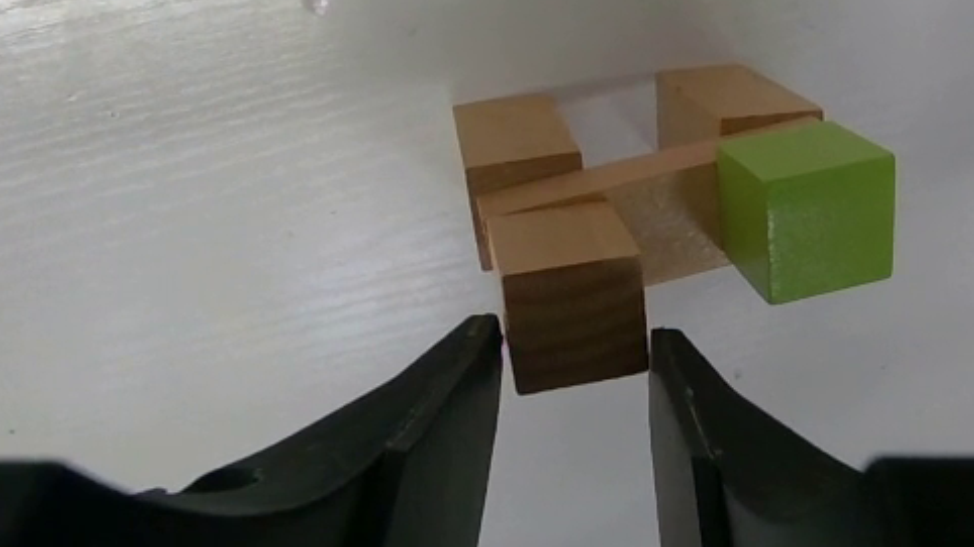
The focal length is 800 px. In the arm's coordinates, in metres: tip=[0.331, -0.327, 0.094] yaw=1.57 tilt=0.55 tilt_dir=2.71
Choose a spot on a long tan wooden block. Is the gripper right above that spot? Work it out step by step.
Long tan wooden block: at (514, 140)
Spot straight below the gripper: (570, 338)
Gap right in the image ≈ -0.004 m
Gap up in the image ≈ 0.028 m
Image right, in the arm's axes = (cos(yaw), sin(yaw)) = (cos(1.57), sin(1.57)) = (0.001, 1.000)
Image up, in the arm's axes = (-sin(yaw), cos(yaw)) = (-1.000, 0.001)
Move = gap right · image right + gap up · image up = -0.004 · (0.001, 1.000) + 0.028 · (-1.000, 0.001) = (-0.028, -0.004) m
Target = tip + move = (0.331, -0.327) + (-0.028, -0.004) = (0.303, -0.331) m
Distance to move = √((-0.028)² + (-0.004)²) = 0.028 m
Lined up (within 0.02 m)? 0.028 ≥ 0.02, so no
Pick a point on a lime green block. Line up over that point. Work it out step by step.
Lime green block: at (807, 192)
Spot straight below the gripper: (570, 338)
Gap right in the image ≈ 0.040 m
Gap up in the image ≈ 0.030 m
Image right, in the arm's axes = (cos(yaw), sin(yaw)) = (cos(1.57), sin(1.57)) = (0.001, 1.000)
Image up, in the arm's axes = (-sin(yaw), cos(yaw)) = (-1.000, 0.001)
Move = gap right · image right + gap up · image up = 0.040 · (0.001, 1.000) + 0.030 · (-1.000, 0.001) = (-0.030, 0.040) m
Target = tip + move = (0.331, -0.327) + (-0.030, 0.040) = (0.301, -0.287) m
Distance to move = √((-0.030)² + 0.040²) = 0.050 m
Lined up already (within 0.02 m)? 0.050 ≥ 0.02, so no
